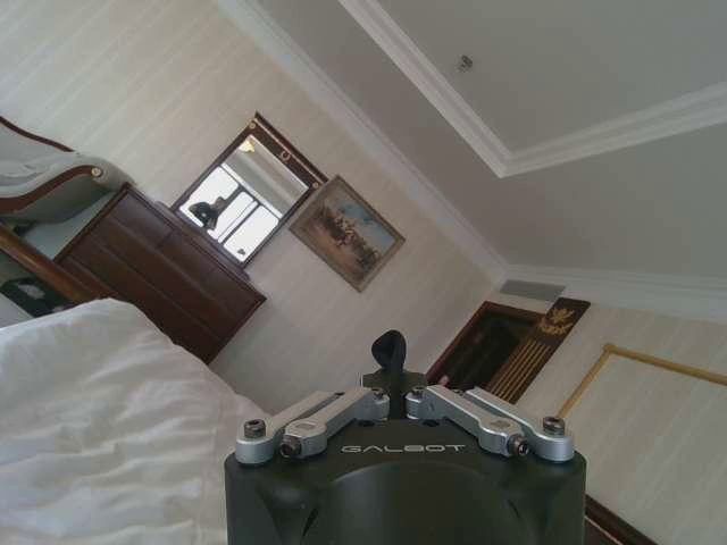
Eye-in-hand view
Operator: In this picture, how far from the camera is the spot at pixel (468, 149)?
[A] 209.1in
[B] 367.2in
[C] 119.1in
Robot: [C]
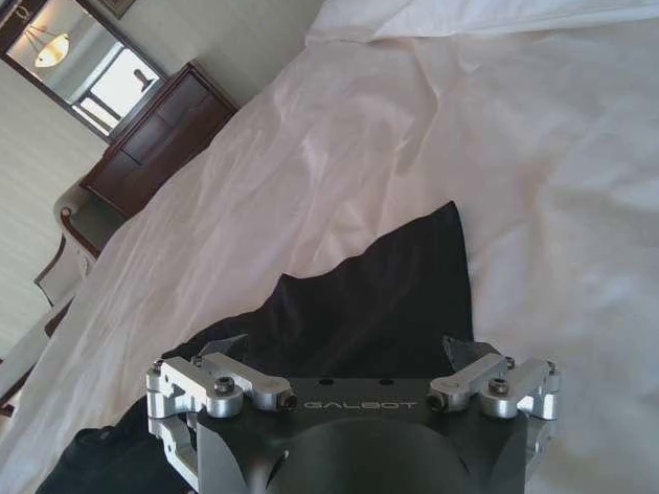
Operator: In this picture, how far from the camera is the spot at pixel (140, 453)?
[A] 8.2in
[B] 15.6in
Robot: [B]
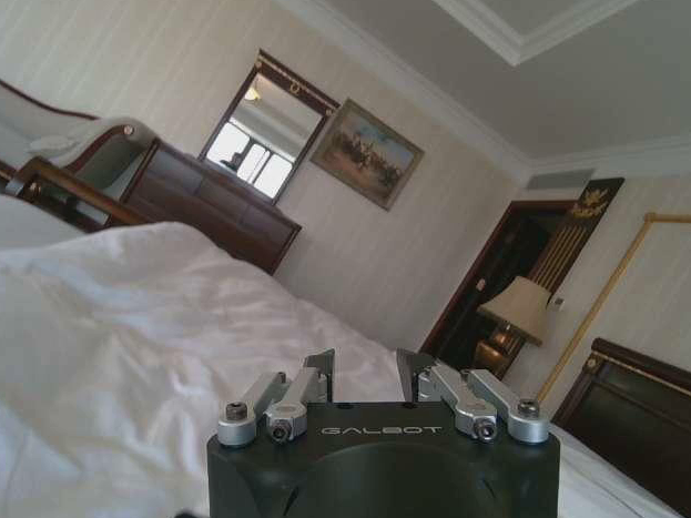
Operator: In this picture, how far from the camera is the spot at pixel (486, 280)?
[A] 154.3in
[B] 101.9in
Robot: [A]
